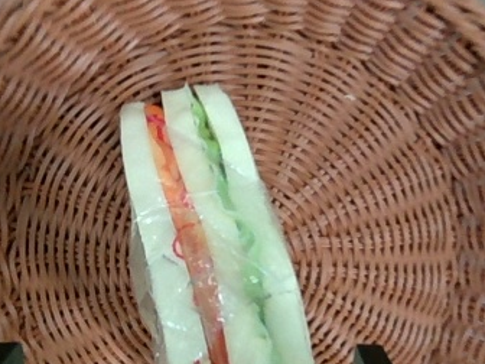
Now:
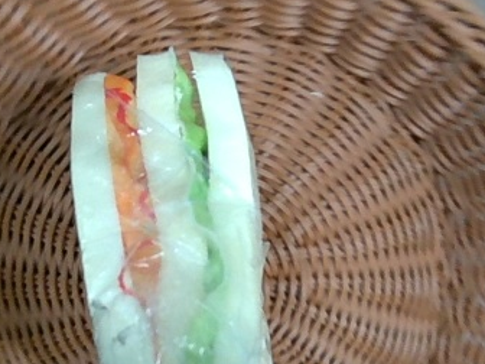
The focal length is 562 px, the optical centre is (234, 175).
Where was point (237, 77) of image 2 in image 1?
[277, 75]
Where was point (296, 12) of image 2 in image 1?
[337, 20]
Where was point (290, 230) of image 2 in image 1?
[315, 220]
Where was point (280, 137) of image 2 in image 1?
[313, 134]
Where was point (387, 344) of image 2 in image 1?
[395, 334]
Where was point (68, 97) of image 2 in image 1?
[120, 83]
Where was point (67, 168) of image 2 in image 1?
[113, 147]
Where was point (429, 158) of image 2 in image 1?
[448, 164]
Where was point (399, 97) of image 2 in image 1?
[425, 106]
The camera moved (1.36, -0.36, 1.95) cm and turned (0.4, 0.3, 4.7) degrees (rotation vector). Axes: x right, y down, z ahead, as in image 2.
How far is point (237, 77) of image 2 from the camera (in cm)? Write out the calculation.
In image 1: (277, 75)
Lens distortion: small
With the camera's turn undone = (277, 75) rotated by (-0.4, -0.3, -4.7) degrees = (266, 76)
Parallax in x = 266 - 237 = 29 px
Pixels from centre = 266 - 234 = 32 px
Depth = (focal length * move right - pixels from centre * move ahead) / parallax = (562 * 1.36 - 32 * 1.95) / 29 = (764.32 - 62.4) / 29 = 701.92 / 29 = 24.2 cm
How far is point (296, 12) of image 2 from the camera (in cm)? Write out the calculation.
In image 1: (337, 20)
Lens distortion: small
With the camera's turn undone = (337, 20) rotated by (-0.4, -0.3, -4.7) degrees = (321, 17)
Parallax in x = 321 - 296 = 25 px
Pixels from centre = 321 - 234 = 87 px
Depth = (focal length * move right - pixels from centre * move ahead) / parallax = (562 * 1.36 - 87 * 1.95) / 25 = (764.32 - 169.65) / 25 = 594.67 / 25 = 23.8 cm
